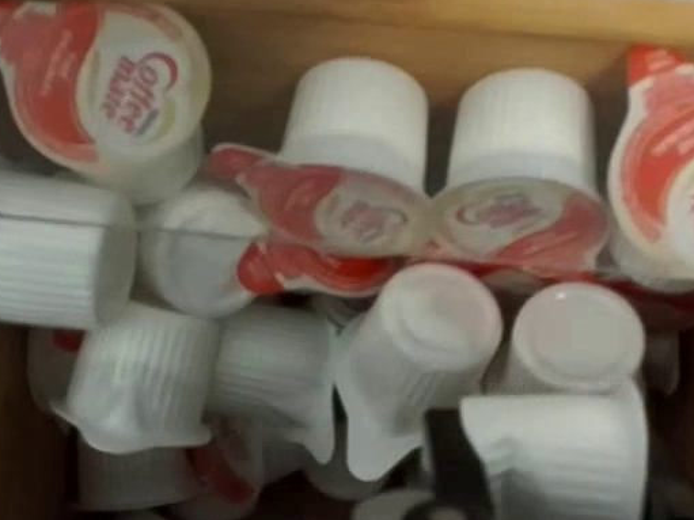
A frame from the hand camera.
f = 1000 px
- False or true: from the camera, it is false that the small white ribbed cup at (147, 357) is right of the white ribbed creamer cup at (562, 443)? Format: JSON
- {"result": "true"}
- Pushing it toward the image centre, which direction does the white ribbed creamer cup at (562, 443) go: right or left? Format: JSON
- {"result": "left"}
